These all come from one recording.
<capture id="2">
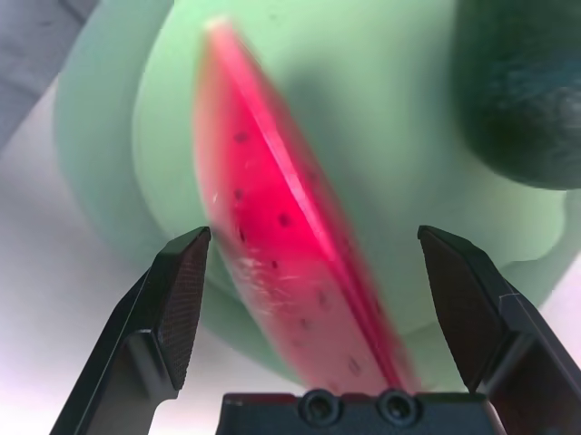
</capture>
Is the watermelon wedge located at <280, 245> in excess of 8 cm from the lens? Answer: yes
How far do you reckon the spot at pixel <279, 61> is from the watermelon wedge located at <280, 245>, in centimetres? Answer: ~8.0 cm
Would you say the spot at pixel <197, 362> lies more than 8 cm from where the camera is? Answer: yes
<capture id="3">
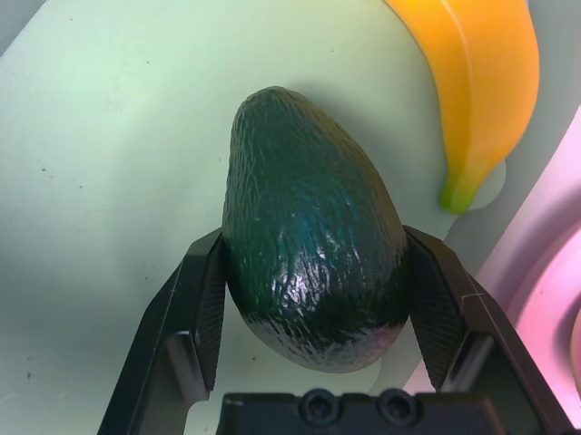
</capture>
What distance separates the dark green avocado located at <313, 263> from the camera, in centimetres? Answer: ~9.1 cm
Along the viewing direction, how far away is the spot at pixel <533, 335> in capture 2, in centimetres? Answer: ~7.4 cm
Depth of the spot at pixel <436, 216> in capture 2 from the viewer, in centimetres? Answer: ~14.6 cm
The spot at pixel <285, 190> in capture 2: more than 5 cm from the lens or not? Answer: yes
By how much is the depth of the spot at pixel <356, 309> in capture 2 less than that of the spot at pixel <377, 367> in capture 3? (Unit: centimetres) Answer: 5.9 cm
